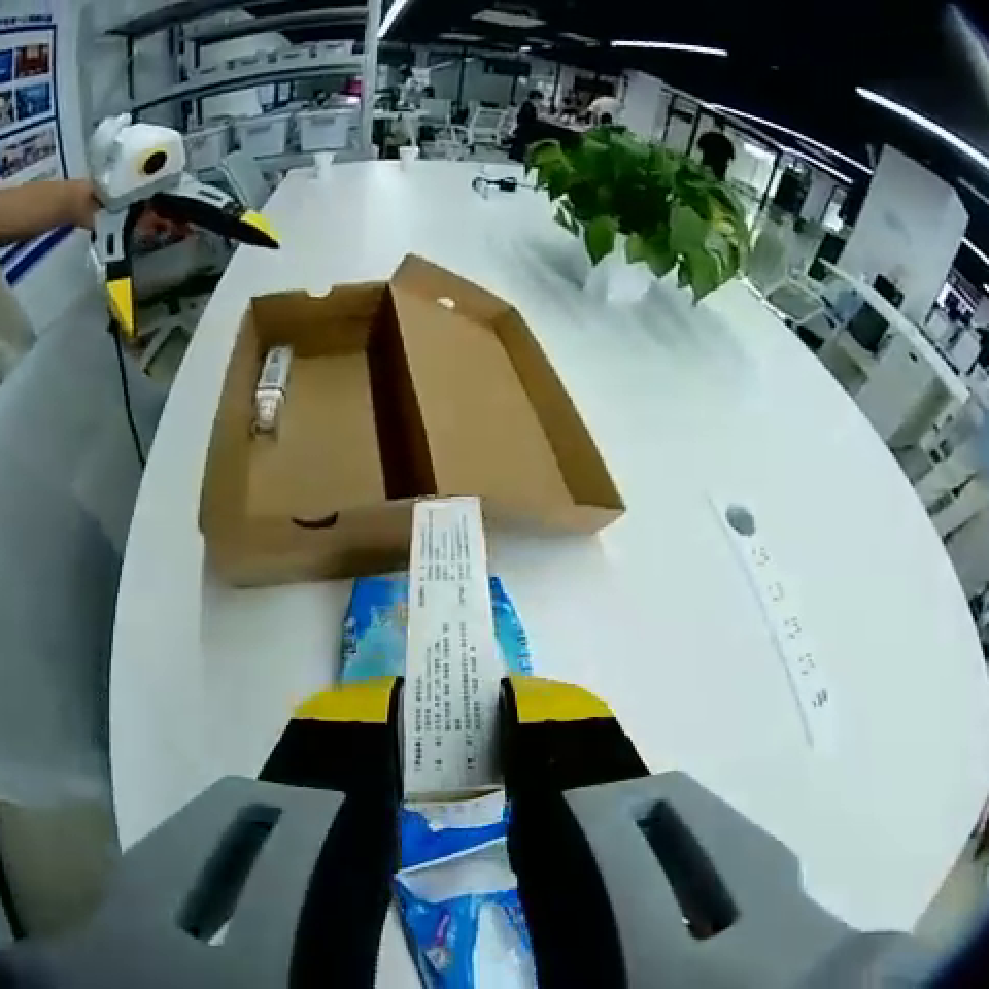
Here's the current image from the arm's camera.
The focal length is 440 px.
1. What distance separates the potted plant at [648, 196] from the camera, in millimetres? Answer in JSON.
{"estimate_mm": 456}
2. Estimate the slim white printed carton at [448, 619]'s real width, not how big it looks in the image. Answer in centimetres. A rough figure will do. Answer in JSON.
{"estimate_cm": 3}
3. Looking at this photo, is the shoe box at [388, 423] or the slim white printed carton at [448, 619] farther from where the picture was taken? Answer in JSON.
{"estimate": "shoe box"}
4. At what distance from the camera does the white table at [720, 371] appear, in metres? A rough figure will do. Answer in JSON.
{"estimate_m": 0.56}
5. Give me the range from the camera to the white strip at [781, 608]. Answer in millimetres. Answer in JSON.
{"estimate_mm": 323}
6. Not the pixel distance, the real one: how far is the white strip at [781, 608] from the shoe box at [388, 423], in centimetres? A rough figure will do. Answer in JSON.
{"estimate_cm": 43}
